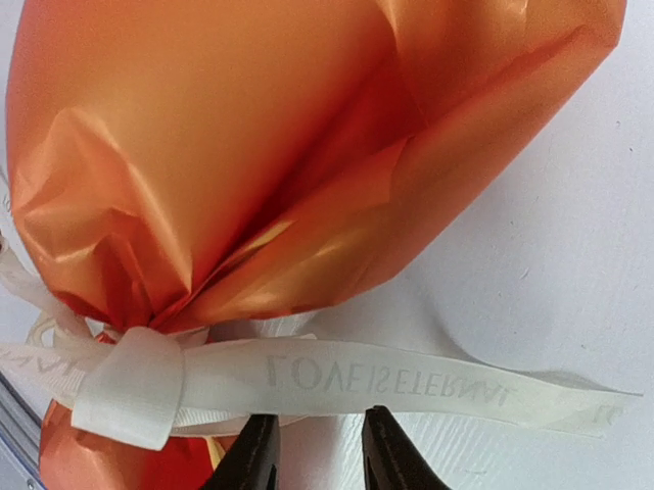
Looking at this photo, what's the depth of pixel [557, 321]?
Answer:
Looks like 12.1 cm.
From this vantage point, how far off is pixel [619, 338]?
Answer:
Approximately 11.3 cm.
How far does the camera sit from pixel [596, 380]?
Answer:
Pixel [596, 380] sits about 11.5 cm away.
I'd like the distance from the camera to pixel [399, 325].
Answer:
Depth: 13.8 cm.
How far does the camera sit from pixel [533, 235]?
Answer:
Estimated at 12.4 cm.
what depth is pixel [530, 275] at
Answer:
It's 12.5 cm away.
